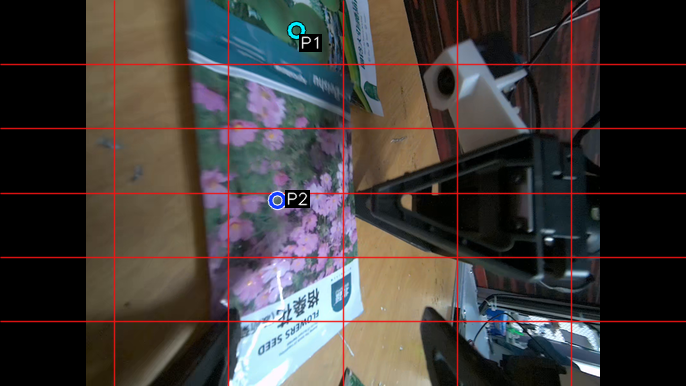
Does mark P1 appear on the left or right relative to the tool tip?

Left

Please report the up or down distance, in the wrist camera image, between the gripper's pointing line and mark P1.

Up: 4.4 inches

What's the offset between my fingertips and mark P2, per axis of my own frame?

Left: 1.0 inches, up: 1.3 inches, forward: 1.5 inches

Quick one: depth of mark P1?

5.3 inches

